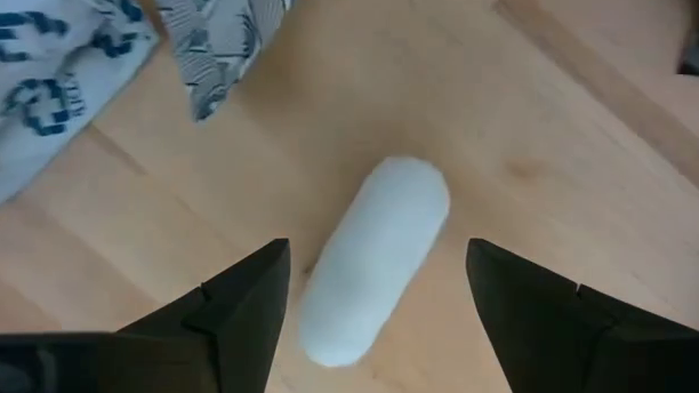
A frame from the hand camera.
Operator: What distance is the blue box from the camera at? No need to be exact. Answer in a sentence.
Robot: I can't see the blue box here.
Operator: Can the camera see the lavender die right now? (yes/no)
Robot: no
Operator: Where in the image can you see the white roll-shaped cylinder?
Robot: (370, 261)
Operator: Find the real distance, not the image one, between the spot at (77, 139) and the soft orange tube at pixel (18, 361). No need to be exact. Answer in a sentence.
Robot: This image doesn't seem to have a soft orange tube in it.
